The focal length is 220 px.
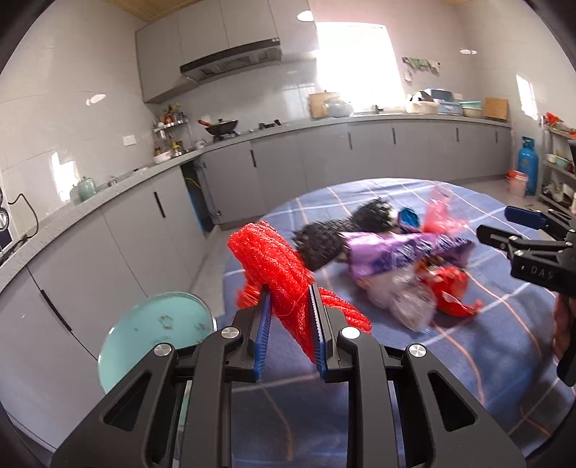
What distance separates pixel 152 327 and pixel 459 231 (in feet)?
1.624

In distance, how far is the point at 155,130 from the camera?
1.732 metres

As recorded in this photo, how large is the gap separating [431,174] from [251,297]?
7.548 ft

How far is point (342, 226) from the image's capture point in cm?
22.9

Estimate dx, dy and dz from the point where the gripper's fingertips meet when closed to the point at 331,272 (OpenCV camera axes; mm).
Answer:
(55, 12, 154)

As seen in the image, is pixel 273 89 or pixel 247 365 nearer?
pixel 247 365

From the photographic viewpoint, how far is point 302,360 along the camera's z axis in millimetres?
173

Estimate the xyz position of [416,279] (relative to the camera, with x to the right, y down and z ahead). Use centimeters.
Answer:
(12.1, 4.1, 18.4)

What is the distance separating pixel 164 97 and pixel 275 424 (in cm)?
254.4

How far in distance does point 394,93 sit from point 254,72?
5.047 feet

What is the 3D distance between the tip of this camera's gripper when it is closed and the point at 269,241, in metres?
0.035

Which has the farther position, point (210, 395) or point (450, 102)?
point (450, 102)

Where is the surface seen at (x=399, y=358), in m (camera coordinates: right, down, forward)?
(0.041, 0.045, 0.066)

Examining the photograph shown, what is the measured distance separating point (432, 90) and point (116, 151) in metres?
3.133

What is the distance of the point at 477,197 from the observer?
1.215 feet

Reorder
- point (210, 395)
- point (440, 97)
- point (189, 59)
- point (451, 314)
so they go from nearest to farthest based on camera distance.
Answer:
point (210, 395) → point (451, 314) → point (189, 59) → point (440, 97)

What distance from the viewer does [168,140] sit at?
190.9 centimetres

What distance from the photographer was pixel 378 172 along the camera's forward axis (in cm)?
181.7

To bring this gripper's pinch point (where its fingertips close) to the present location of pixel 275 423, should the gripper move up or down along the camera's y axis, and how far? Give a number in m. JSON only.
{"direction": "down", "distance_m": 0.112}

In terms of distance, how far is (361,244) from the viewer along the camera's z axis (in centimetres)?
17.8

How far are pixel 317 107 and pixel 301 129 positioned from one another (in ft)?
1.866

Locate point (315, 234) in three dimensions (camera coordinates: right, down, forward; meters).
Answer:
(0.027, -0.003, 0.223)

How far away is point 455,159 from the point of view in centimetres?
175.5

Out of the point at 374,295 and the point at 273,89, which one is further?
the point at 273,89

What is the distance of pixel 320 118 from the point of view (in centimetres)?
199.1

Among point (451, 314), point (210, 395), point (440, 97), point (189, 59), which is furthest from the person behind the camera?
point (440, 97)

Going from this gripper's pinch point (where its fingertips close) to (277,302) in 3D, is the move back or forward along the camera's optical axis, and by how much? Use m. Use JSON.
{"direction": "back", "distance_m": 0.021}
